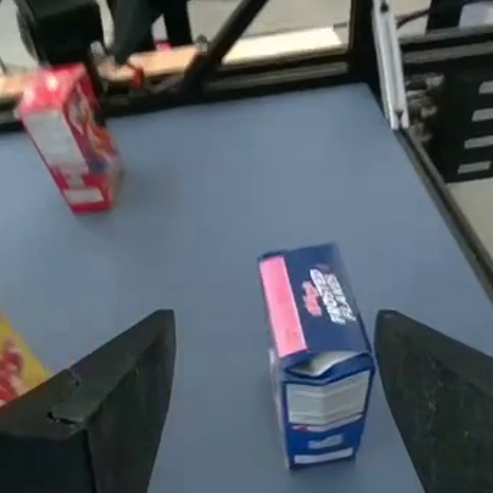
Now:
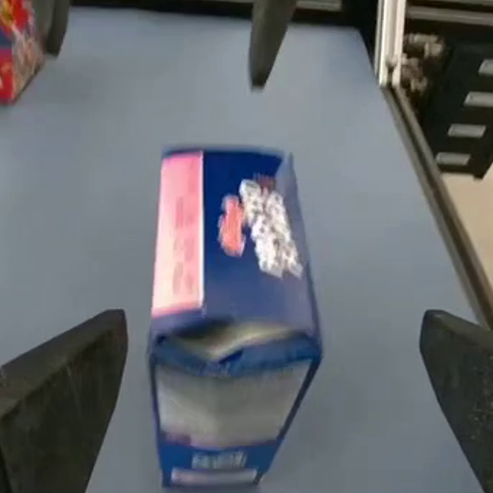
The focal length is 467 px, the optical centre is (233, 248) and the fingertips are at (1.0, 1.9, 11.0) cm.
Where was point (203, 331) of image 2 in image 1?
[308, 361]
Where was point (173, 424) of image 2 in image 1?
[297, 420]
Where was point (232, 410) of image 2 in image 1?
[331, 406]
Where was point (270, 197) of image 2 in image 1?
[329, 279]
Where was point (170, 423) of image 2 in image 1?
[295, 420]
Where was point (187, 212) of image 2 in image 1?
[283, 294]
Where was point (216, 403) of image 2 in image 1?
[322, 403]
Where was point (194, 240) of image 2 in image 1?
[292, 311]
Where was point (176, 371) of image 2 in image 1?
[297, 386]
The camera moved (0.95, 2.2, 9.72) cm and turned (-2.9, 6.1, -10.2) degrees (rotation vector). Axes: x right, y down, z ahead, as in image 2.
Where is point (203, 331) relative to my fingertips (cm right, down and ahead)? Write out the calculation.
In image 1: (308, 361)
Lens distortion: small
Corrected for the turn = (308, 361) rotated by (2.9, -6.1, 10.2) degrees = (239, 342)
Parallax in x = 239 - 203 = 36 px
Pixels from centre = 239 - 233 = 6 px
Depth = (focal length × move right - pixels from centre × move ahead) / parallax = (467 × 0.95 - 6 × 9.72) / 36 = (443.65 - 58.32) / 36 = 385.33 / 36 = 10.7 cm
Right of the camera = (x - centre x) × depth / focal length = (203 - 233) × 10.7 / 467 = -0.7 cm
Down from the camera = (y - centre y) × depth / focal length = (331 - 248) × 10.7 / 467 = 1.9 cm
From the fingertips = (right, down, depth) - fingertips = (-0.7, 1.9, 10.7) - (1.0, 1.9, 11.0) = (-1.7, 0.0, -0.3) cm
Between the fingers? yes
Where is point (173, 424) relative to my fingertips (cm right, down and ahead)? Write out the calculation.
In image 1: (297, 420)
Lens distortion: small
Corrected for the turn = (297, 420) rotated by (2.9, -6.1, 10.2) degrees = (218, 397)
Parallax in x = 218 - 173 = 45 px
Pixels from centre = 218 - 233 = -15 px
Depth = (focal length × move right - pixels from centre × move ahead) / parallax = (467 × 0.95 - (-15) × 9.72) / 45 = (443.65 - (-145.8)) / 45 = 589.45 / 45 = 13.1 cm
Right of the camera = (x - centre x) × depth / focal length = (173 - 233) × 13.1 / 467 = -1.7 cm
Down from the camera = (y - centre y) × depth / focal length = (424 - 248) × 13.1 / 467 = 4.9 cm
From the fingertips = (right, down, depth) - fingertips = (-1.7, 4.9, 13.1) - (1.0, 1.9, 11.0) = (-2.7, 3.0, 2.1) cm
Between the fingers? no
